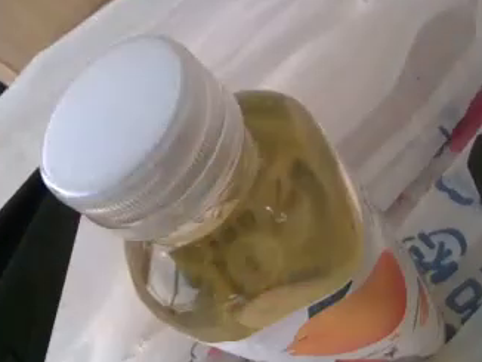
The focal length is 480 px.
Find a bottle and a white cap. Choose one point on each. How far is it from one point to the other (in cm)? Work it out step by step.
Bottle: pixel (191, 166), depth ≈ 8.7 cm
White cap: pixel (142, 145), depth ≈ 8.3 cm
Offset across the image ≈ 0.9 cm
Depth offset = 8.7 − 8.3 = 0.4 cm
Distance = √(offset across the image² + depth offset²) = √(0.9² + 0.4²) = 1.0 cm
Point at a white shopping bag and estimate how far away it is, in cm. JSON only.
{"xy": [448, 27], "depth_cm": 25.8}
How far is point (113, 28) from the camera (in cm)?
18.4
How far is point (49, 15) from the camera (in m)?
0.527
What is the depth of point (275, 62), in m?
0.217
